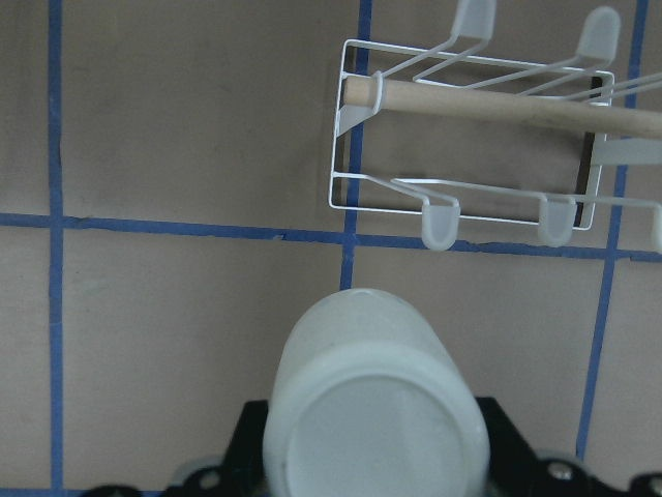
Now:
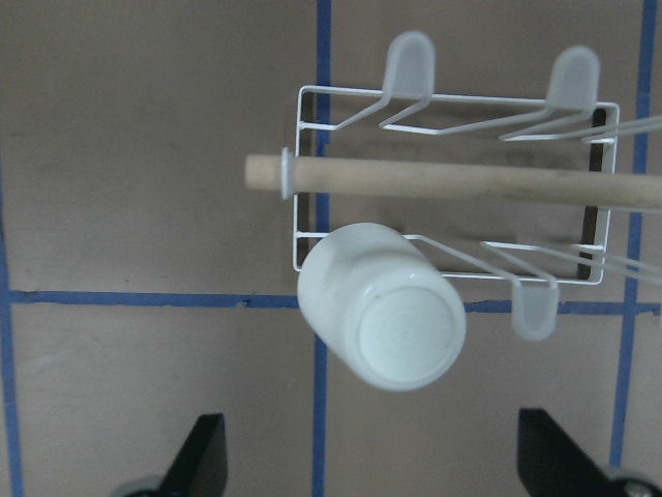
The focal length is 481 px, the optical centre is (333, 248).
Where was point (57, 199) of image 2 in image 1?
[112, 132]
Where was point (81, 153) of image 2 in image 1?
[137, 90]
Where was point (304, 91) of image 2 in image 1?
[348, 44]
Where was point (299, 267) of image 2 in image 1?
[333, 204]
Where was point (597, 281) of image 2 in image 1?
[586, 227]
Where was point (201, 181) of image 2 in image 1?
[247, 123]
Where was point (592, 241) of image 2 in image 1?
[584, 193]
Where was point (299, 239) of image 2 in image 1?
[335, 179]
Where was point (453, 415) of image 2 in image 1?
[458, 343]
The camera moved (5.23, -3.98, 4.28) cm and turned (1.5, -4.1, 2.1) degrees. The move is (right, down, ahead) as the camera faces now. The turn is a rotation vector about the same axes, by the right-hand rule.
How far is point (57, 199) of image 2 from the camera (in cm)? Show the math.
In image 1: (112, 132)
Lens distortion: small
Corrected for the turn = (112, 132) rotated by (-1.5, 4.1, -2.1) degrees = (150, 156)
Disparity in x = 150 − 57 = 93 px
Pixels from centre = 150 − 333 = -183 px
Depth = (focal length × move right − pixels from centre × move ahead) / disparity = (481 × 5.23 − (-183) × 4.28) / 93 = (2515.63 − (-783.24)) / 93 = 3298.87 / 93 = 35.5 cm
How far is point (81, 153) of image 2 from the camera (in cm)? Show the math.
In image 1: (137, 90)
Lens distortion: small
Corrected for the turn = (137, 90) rotated by (-1.5, 4.1, -2.1) degrees = (172, 114)
Disparity in x = 172 − 81 = 91 px
Pixels from centre = 172 − 333 = -161 px
Depth = (focal length × move right − pixels from centre × move ahead) / disparity = (481 × 5.23 − (-161) × 4.28) / 91 = (2515.63 − (-689.08)) / 91 = 3204.71 / 91 = 35.2 cm
